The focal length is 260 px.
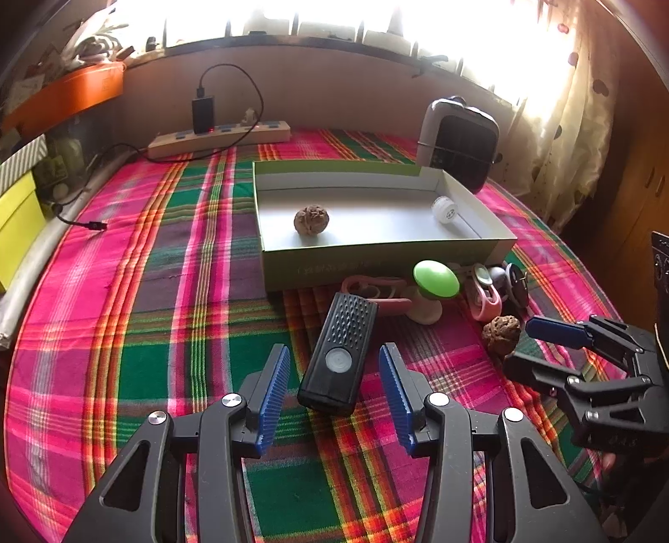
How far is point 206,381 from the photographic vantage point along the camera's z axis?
120 mm

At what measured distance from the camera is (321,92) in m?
0.46

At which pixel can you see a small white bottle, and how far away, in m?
(446,209), 0.254 m

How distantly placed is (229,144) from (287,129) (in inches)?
4.03

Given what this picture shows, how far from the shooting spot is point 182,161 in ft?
1.07

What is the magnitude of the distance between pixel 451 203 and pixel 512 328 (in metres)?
0.16

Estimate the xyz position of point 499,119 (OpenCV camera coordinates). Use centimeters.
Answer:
(50.2, -47.3, 57.5)

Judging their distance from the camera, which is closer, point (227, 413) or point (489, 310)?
point (227, 413)

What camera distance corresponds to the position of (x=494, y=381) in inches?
5.50

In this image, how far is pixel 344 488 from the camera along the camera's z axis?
90 mm

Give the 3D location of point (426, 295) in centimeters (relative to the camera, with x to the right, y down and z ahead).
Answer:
(5.7, 1.5, 15.4)

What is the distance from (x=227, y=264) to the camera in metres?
0.18

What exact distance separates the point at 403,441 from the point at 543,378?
0.10 meters

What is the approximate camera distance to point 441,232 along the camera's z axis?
25.6 centimetres

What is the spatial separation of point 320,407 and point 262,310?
75mm

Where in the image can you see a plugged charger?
(203, 114)

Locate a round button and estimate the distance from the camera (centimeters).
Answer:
[341,360], 11.9 centimeters

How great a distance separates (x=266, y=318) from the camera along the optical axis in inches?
6.09

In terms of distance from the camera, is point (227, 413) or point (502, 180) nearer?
point (227, 413)

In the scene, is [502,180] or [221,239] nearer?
[221,239]

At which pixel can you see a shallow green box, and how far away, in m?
[376,250], 0.168 m
